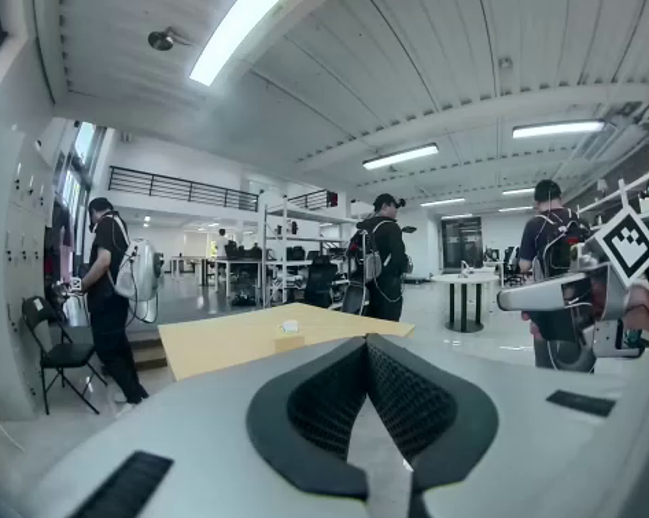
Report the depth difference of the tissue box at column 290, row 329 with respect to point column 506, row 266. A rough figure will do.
approximately -3.9 m

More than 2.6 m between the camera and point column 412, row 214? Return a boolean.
true

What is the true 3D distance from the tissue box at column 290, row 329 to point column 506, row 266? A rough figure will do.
approximately 6.8 m

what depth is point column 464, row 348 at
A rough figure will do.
approximately 1.9 m

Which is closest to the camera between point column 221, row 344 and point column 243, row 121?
point column 221, row 344

